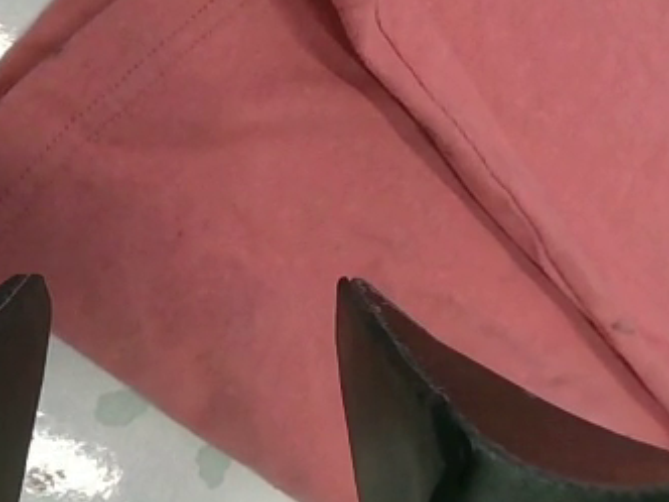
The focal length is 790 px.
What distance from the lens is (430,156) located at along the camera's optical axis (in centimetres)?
24.1

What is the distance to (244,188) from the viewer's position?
208 mm

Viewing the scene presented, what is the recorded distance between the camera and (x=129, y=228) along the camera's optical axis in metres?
0.190

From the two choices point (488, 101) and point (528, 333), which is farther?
point (528, 333)

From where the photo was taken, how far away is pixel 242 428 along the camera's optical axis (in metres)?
0.226

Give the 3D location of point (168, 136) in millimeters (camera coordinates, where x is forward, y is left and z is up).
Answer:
(189, 41, 28)

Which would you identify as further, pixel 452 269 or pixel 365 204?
pixel 452 269

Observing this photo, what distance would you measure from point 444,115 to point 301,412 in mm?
95

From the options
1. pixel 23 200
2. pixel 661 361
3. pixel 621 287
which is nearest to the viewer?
pixel 23 200

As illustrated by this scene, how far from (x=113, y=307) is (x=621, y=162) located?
0.628ft

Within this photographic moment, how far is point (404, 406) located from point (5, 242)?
113mm

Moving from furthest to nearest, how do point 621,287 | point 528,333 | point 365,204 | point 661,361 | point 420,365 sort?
point 661,361 > point 621,287 > point 528,333 > point 365,204 > point 420,365

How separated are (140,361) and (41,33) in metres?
0.086

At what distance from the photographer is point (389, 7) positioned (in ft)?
0.657

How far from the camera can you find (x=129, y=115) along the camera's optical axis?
181 mm

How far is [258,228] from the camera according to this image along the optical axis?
0.213 meters

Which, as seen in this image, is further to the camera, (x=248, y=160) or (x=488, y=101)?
(x=488, y=101)

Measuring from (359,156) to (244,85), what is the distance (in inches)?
1.71

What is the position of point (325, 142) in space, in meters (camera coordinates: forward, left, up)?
(0.218, 0.003, 0.030)

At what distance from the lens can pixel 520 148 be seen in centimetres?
26.4

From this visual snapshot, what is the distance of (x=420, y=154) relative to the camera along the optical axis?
239mm

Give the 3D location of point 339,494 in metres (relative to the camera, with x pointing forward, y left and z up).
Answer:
(0.253, -0.001, -0.074)

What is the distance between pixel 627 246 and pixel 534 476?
0.259 meters
